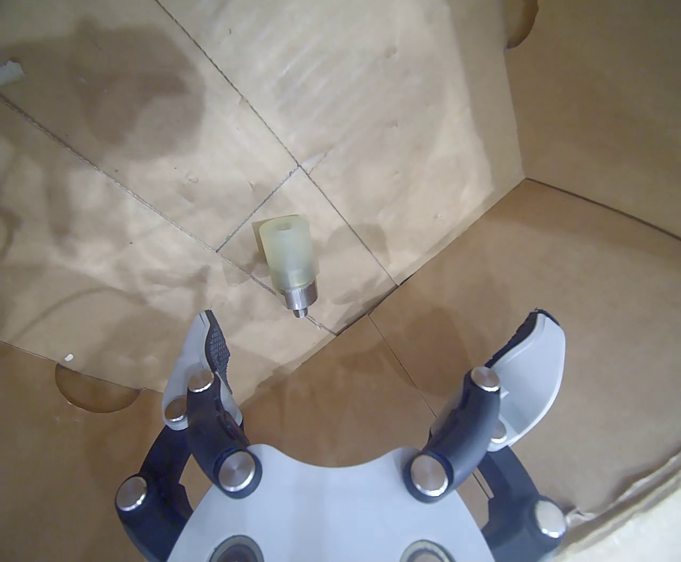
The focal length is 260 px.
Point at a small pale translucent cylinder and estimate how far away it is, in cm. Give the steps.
Position in the image: (288, 254)
Edge pixels: (269, 272), (316, 260)
Size in the image = √((316 − 269)² + (272 − 260)²) = 49 px
Real size ≈ 2.6 cm
Depth = focal length × real size / size in the image = 260 × 2.6 / 49 = 13.8 cm
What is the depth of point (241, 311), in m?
0.162
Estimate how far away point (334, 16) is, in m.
0.093
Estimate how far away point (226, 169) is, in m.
0.114
